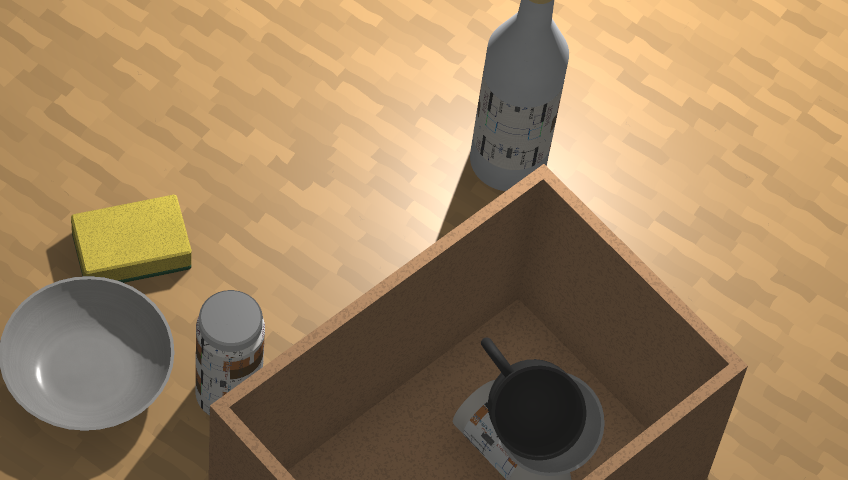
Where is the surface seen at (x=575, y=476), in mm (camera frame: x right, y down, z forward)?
(139, 217, 2645)

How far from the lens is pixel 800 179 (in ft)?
9.282

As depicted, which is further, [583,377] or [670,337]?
[583,377]

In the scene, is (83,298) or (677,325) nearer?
(677,325)

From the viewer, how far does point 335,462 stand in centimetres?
263.5

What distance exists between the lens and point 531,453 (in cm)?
251.0

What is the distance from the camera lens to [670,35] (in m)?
2.905

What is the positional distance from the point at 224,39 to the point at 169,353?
376 mm

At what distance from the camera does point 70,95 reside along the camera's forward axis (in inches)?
110.91

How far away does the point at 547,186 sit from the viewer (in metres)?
2.550

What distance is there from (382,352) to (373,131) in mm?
319

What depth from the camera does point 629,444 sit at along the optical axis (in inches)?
95.37

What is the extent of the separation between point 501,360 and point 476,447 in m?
0.161

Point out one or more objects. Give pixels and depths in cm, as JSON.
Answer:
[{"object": "bowl", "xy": [86, 353], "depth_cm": 267.1}, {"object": "mug", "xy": [534, 406], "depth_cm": 257.5}]

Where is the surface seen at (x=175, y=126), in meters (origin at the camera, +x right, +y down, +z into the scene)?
(-0.242, -0.110, 2.808)

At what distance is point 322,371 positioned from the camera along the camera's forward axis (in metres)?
2.507

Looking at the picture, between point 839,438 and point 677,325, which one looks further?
point 839,438

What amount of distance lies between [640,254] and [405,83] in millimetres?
293
